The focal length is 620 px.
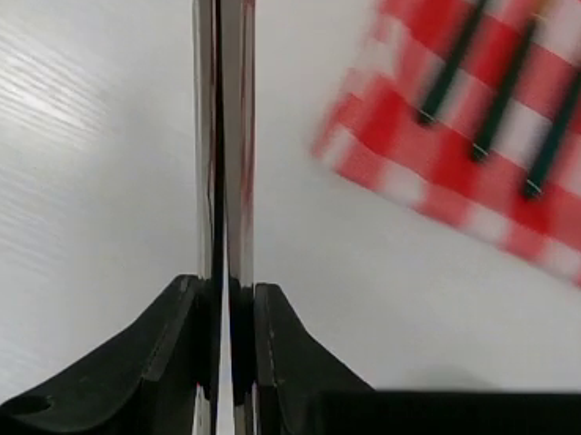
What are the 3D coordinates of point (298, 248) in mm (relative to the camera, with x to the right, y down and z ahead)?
(4, 17, 341)

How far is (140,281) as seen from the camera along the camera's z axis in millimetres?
321

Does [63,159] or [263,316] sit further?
[63,159]

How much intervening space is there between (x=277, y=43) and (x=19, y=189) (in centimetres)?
15.0

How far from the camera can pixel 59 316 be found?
31.2cm

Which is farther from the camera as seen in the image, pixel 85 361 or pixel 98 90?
pixel 98 90

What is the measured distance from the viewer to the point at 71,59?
0.968 ft

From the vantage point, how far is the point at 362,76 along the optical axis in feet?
1.068

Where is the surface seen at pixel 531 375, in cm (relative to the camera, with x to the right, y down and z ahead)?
(15.0, 9.9, 39.3)

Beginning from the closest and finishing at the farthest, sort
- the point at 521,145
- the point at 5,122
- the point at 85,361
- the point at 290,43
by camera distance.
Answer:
the point at 85,361, the point at 5,122, the point at 290,43, the point at 521,145

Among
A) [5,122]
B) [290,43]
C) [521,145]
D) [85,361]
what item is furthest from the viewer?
[521,145]

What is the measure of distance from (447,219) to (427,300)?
0.050m

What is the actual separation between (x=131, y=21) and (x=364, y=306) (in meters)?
0.198

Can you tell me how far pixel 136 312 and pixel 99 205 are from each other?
0.060m

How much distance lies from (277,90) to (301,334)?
0.235m

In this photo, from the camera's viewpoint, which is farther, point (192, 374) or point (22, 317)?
point (22, 317)

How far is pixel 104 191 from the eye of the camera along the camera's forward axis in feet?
1.013

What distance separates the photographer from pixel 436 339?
0.372 m

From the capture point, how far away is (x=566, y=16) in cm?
35.6

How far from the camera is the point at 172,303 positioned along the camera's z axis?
0.407ft

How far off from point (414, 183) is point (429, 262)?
52 mm

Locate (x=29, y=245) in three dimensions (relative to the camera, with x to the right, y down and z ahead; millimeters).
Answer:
(-132, 14, 303)

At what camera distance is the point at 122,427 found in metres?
0.063
